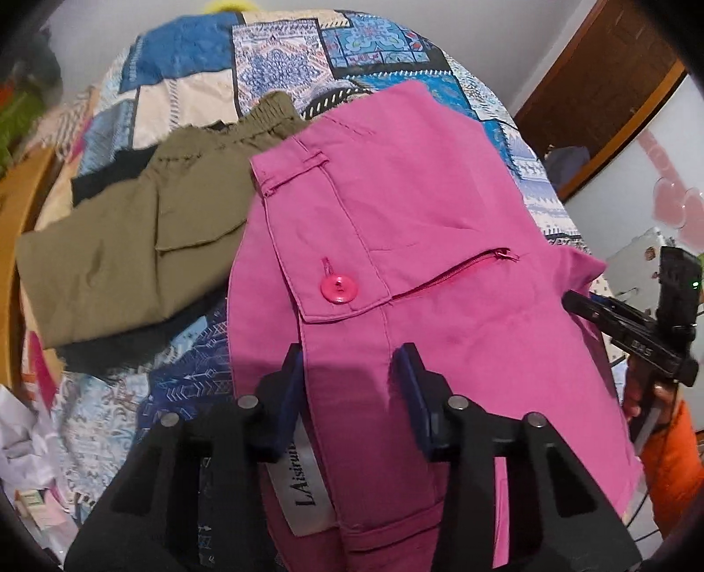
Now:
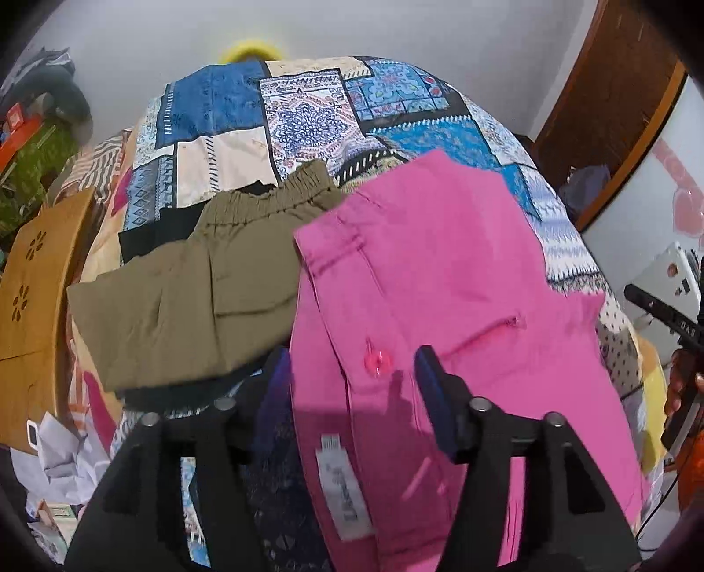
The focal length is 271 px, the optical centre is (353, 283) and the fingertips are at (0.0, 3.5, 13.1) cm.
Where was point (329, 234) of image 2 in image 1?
[287, 154]
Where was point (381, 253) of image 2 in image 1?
[347, 171]
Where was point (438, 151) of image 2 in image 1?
[414, 82]
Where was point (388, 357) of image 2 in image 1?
[351, 281]
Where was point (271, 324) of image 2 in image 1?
[216, 258]
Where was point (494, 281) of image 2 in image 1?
[479, 213]
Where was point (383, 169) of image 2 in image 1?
[353, 101]
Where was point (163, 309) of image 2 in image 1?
[105, 252]
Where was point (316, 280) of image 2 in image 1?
[267, 199]
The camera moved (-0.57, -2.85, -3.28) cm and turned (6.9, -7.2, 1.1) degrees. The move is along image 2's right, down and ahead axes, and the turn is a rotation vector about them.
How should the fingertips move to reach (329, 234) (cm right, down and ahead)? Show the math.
Match in image 1: (287, 154)
Lens distortion: too large to triangulate
Estimated depth ≈ 21.5 cm
Right of the camera = (x - centre x) · depth / focal length = (329 - 353) · 21.5 / 271 = -1.9 cm
Down from the camera = (y - centre y) · depth / focal length = (234 - 283) · 21.5 / 271 = -3.9 cm
Offset = (right, down, depth) - fingertips = (-1.9, -3.9, 21.5) - (0.0, 3.5, 13.1) = (-1.9, -7.4, 8.4) cm
Between the fingers? no
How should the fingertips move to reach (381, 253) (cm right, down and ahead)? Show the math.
Match in image 1: (347, 171)
Lens distortion: too large to triangulate
Estimated depth ≈ 19.9 cm
Right of the camera = (x - centre x) · depth / focal length = (381 - 353) · 19.9 / 271 = 2.1 cm
Down from the camera = (y - centre y) · depth / focal length = (253 - 283) · 19.9 / 271 = -2.2 cm
Offset = (right, down, depth) - fingertips = (2.1, -2.2, 19.9) - (0.0, 3.5, 13.1) = (2.1, -5.7, 6.8) cm
Between the fingers? no
